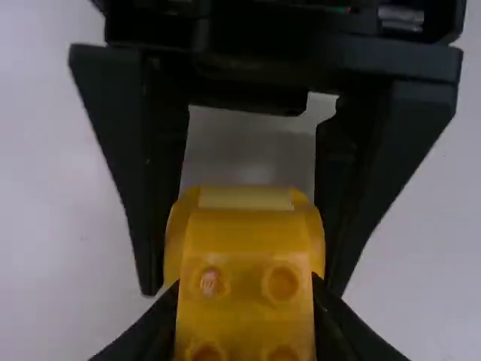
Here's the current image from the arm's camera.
claw alignment to the yellow block @ x=244, y=246: 0.001 metres to the left, 0.026 metres up
